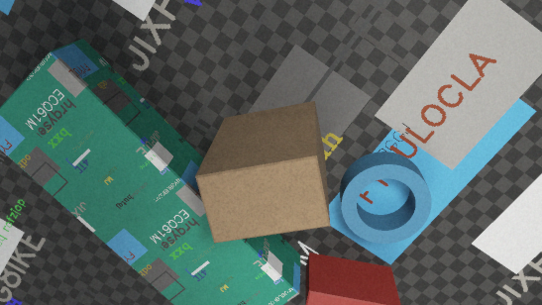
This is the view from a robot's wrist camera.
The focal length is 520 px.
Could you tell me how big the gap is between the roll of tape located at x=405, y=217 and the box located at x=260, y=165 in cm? 1.6cm
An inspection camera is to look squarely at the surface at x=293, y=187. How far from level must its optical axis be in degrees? 90°
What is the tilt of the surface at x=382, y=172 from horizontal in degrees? 0°
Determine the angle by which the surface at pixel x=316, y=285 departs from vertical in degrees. 0°
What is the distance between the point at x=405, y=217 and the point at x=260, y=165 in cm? 11.9cm
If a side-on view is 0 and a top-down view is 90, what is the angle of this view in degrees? 68°
